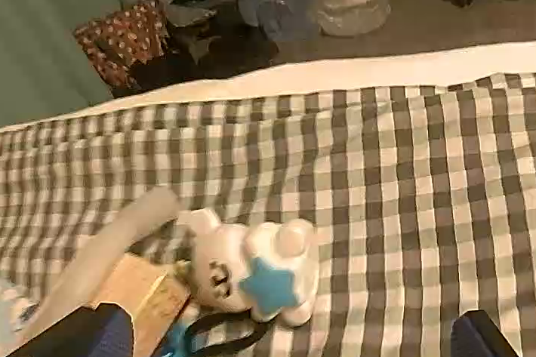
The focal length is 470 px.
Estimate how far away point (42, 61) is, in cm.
110.4
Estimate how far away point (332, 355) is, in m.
0.200
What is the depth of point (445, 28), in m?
1.286
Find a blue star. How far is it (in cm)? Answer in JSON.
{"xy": [270, 286], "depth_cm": 19.7}
